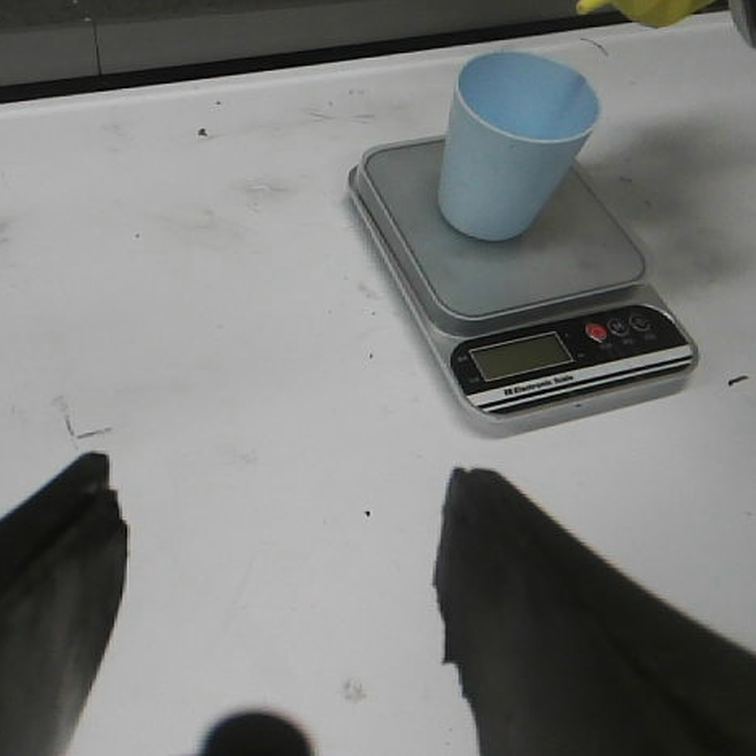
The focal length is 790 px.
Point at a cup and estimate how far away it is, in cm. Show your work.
Location: (525, 108)
Edge pixels: (492, 240), (538, 57)
Apparent span = √((538 − 492)² + (240 − 57)²) = 189 px
Physical span ≈ 10.0 cm
Depth = focal length × physical span / apparent span = 790 × 10.0 / 189 = 41.8 cm
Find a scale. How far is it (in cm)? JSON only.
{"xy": [546, 325], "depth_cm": 44.3}
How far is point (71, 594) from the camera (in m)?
0.095
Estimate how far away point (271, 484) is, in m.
0.393
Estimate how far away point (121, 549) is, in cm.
11.5
